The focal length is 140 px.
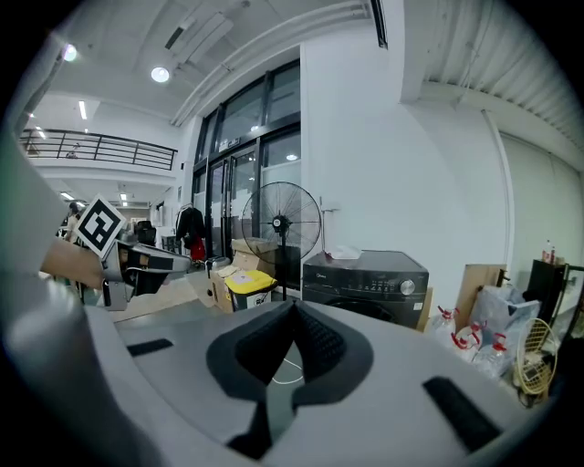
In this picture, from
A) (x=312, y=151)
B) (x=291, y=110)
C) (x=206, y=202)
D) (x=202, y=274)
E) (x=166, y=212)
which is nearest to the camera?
(x=312, y=151)

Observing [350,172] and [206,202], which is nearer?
[350,172]

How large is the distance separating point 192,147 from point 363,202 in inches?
192.16

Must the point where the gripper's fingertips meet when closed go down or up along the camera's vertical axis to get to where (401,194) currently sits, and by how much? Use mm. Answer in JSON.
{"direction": "up", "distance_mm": 414}

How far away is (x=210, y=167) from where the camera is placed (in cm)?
292.2

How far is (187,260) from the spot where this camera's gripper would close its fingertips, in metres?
0.183

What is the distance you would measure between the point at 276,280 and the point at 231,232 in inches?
71.92

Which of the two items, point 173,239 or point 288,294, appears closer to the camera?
point 288,294

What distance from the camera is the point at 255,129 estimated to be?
2.123 meters

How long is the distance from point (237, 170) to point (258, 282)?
2310 mm

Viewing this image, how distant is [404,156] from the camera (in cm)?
99.4

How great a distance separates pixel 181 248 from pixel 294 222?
3.741m

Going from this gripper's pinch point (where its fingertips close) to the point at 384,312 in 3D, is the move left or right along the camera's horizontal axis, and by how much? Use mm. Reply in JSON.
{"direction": "right", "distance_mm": 418}

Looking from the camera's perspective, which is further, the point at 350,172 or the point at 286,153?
the point at 286,153

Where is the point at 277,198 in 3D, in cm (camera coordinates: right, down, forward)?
(-16.3, -35.7, 134.3)

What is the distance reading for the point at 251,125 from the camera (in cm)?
235.7

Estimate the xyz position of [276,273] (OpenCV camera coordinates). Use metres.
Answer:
(-0.267, 0.576, 1.970)

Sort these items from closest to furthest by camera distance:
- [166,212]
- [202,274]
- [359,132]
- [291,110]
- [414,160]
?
[414,160] < [359,132] < [291,110] < [202,274] < [166,212]

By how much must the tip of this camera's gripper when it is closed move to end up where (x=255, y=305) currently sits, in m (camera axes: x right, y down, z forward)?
(-0.324, 0.564, 0.987)

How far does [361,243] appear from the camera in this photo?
1250mm

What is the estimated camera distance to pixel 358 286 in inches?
22.32

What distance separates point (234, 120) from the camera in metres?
2.671

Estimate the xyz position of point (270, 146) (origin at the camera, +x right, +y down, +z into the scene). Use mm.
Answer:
(-414, -1539, 2158)

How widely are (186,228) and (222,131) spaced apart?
2648mm

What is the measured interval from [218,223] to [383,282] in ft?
10.187

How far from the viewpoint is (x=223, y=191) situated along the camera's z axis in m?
2.588

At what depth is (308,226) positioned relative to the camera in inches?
58.70
